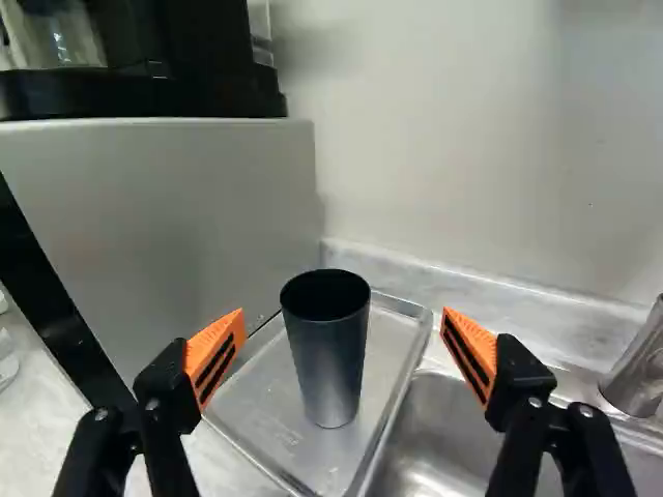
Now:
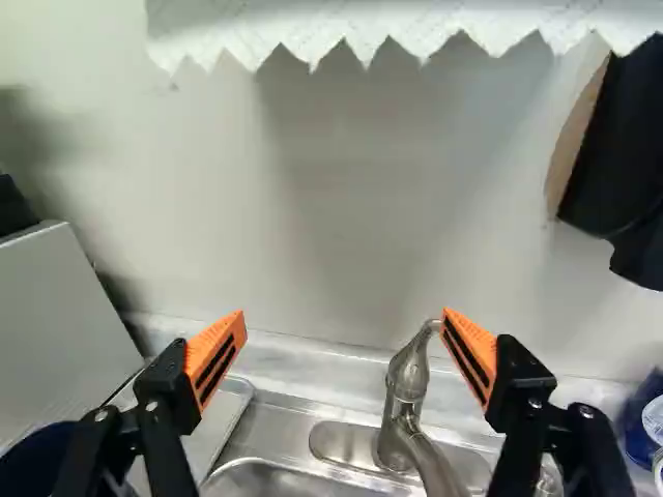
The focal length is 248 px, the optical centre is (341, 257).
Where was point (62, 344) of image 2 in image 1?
[290, 229]
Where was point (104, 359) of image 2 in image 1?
[303, 258]
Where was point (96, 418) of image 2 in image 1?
on the gripper
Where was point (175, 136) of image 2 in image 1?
[434, 37]
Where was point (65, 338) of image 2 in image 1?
[292, 225]
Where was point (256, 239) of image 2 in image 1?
[484, 149]
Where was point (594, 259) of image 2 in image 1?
out of view
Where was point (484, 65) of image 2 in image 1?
out of view
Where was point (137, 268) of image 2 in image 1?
[332, 187]
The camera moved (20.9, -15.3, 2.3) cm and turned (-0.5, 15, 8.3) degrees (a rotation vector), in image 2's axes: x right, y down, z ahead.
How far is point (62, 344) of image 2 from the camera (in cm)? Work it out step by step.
Same point in image 1: (290, 229)
Lens distortion: too large to triangulate
Depth: about 34.2 cm
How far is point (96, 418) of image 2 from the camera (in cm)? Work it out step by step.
Same point in image 1: it moves with the camera, so can't triangulate
Depth: about 9.7 cm
